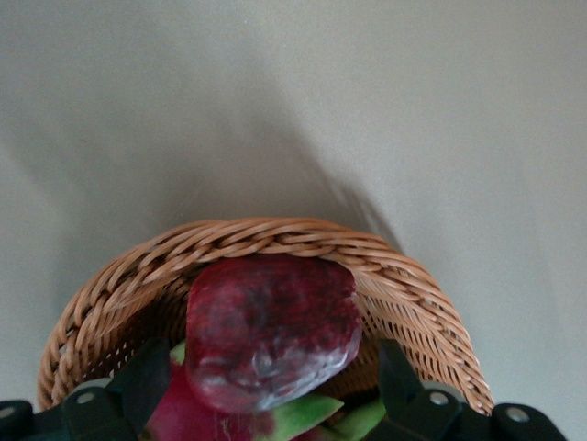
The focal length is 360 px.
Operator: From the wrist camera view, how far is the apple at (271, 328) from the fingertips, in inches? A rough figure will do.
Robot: 1 inch
